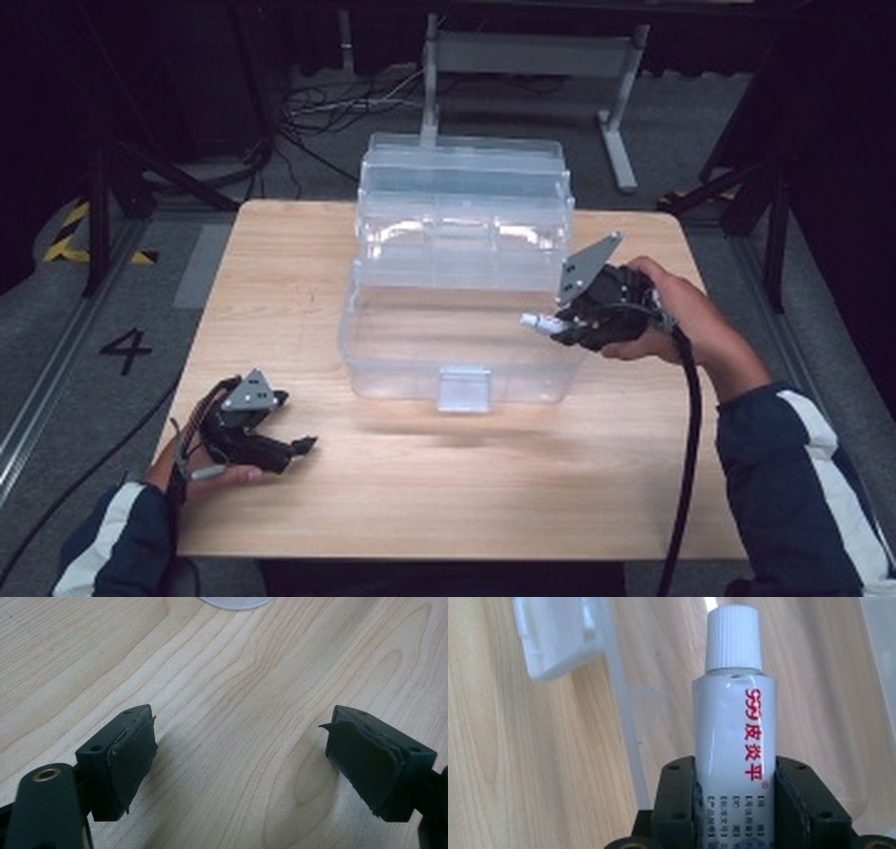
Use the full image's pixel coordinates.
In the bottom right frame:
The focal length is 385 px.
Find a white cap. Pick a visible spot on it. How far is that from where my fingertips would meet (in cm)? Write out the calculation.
Where the fingertips would meet: at (731, 783), depth ≈ 11.2 cm
White cap: at (734, 636), depth ≈ 9.8 cm
Ahead = object depth - fingertip depth = 9.8 - 11.2 = -1.4 cm
Right of the fingertips ≈ 0.0 cm
Down from the fingertips ≈ -3.8 cm
Distance = √(ahead² + right² + down²) = √((-1.4)² + 0.0² + (-3.8)²) = 4.0 cm
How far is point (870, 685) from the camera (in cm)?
30.4
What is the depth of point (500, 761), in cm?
23.3
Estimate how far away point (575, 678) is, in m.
0.250
